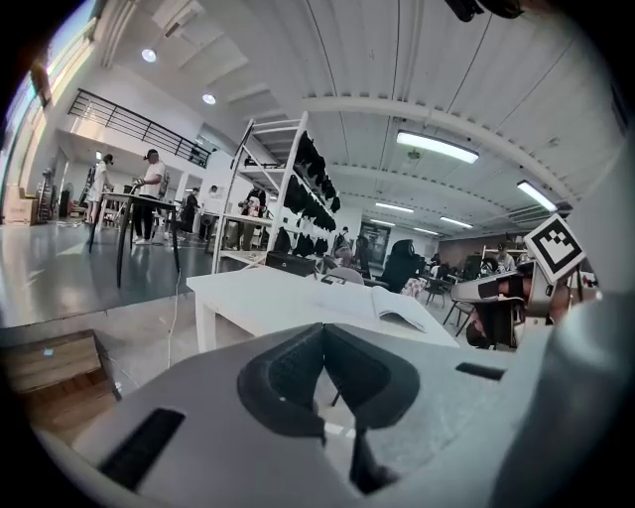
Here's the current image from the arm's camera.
- Euclidean distance the surface at (350, 198) to the surface at (407, 174): 6 feet
- Euclidean distance the surface at (375, 148) to the surface at (444, 182): 6 feet
- Euclidean distance the surface at (278, 231) to the surface at (283, 289): 2 feet
